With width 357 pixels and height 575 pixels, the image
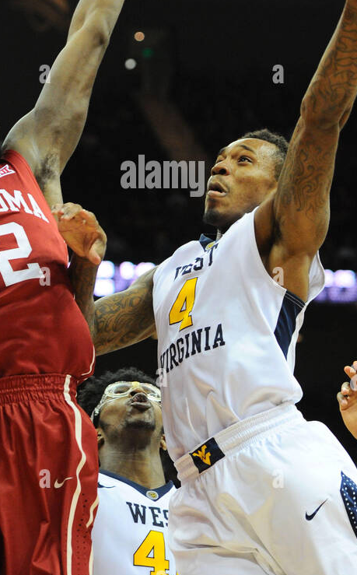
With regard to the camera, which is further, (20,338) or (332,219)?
(332,219)

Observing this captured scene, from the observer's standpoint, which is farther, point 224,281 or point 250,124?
point 250,124

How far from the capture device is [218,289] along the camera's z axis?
3899mm

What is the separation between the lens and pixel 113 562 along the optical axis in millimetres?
4611

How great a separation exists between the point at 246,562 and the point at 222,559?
0.07 meters

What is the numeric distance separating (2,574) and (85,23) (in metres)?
1.90

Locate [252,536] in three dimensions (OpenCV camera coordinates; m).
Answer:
(0.22, 0.74, 3.61)

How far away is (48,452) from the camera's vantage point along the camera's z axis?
3.25m

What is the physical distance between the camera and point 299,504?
352 centimetres

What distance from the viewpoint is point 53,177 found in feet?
12.6

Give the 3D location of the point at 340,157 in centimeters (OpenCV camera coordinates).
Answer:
(258, -207, 1897)

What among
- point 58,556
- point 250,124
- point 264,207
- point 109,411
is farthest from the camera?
point 250,124

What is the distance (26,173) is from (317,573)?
4.86ft

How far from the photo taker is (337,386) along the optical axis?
63.6ft

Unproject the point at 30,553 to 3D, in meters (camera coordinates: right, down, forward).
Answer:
(-0.39, 0.69, 3.16)

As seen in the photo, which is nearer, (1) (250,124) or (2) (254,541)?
(2) (254,541)

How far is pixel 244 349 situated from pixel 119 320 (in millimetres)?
721

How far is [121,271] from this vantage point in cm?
1764

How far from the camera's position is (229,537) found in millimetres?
3601

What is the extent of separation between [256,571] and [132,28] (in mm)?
15318

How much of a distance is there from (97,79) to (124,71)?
108 cm

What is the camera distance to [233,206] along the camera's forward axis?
13.8ft

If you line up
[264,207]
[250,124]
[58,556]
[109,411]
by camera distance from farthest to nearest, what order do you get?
[250,124] → [109,411] → [264,207] → [58,556]
